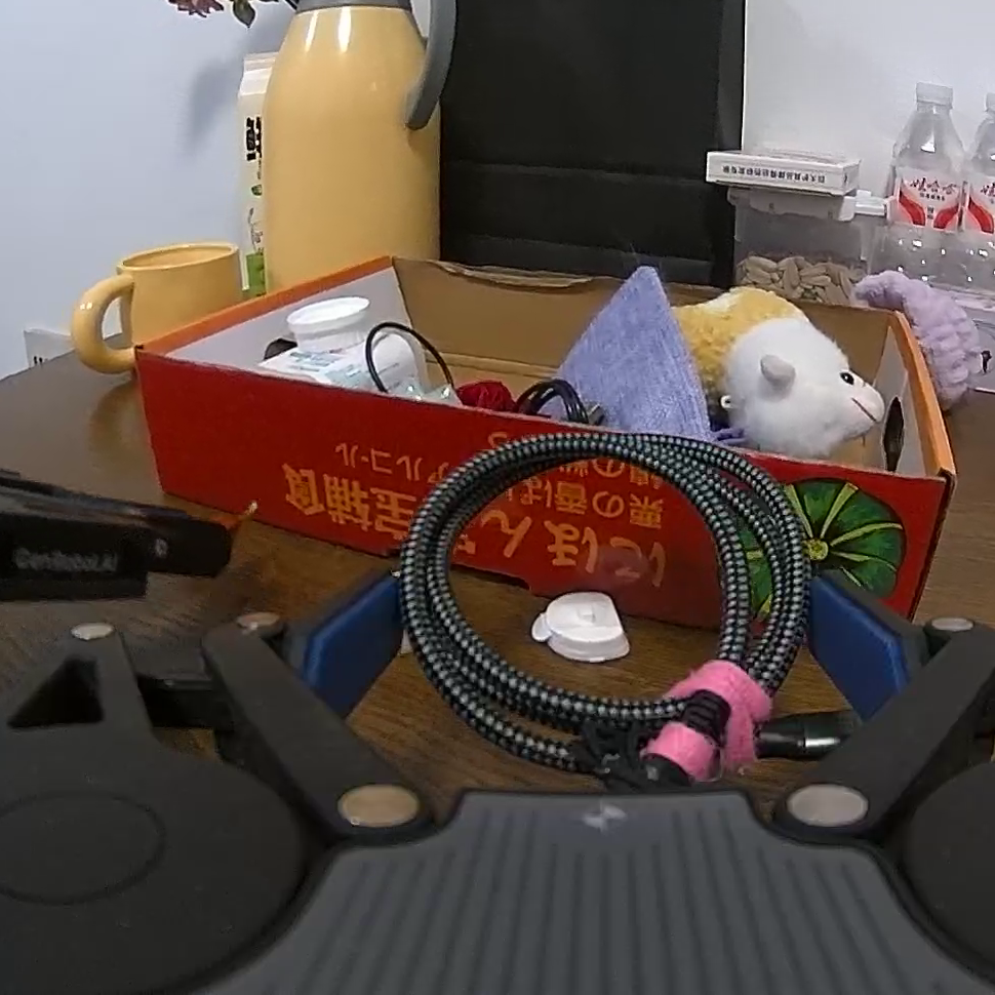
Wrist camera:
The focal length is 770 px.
[request] Does the white cap seen at column 580, row 627 exceed the width that fits between gripper fingers opened to 0.01 m?
[reply] yes
[request] Vertically in the image, from the red cardboard box seen at column 334, row 465 to the white cap seen at column 580, row 627: up or down?
[reply] down
[request] Would a person carrying the white cap seen at column 580, row 627 over to the plush toy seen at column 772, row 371 have to move it toward the right or the left side of the photo?
[reply] right
[request] Horizontal direction for moving the red cardboard box seen at column 334, row 465 to the white cap seen at column 580, row 627? (left/right)
[reply] right
[request] For the white cap seen at column 580, row 627 to reach the plush toy, which vertical direction in the image does it need to move?
[reply] up
